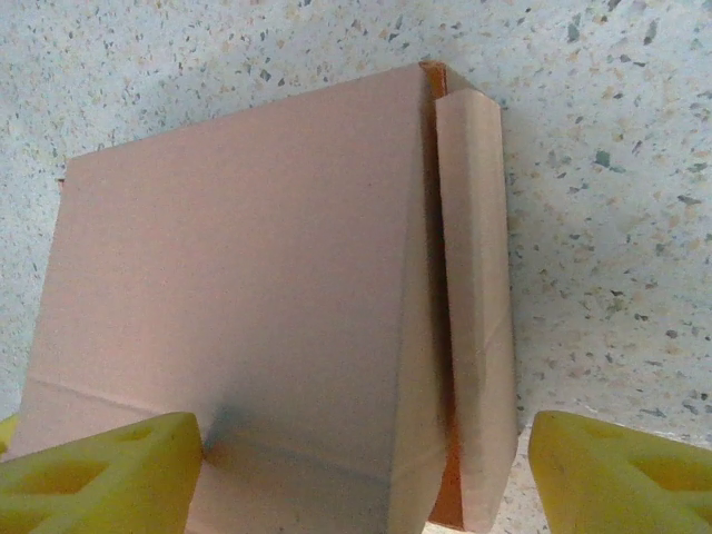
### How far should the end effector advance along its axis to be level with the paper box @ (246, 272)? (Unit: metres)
The paper box @ (246, 272): 0.024 m.

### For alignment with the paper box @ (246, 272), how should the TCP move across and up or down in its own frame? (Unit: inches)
The gripper should go 1.1 in to the left and 1.0 in up.

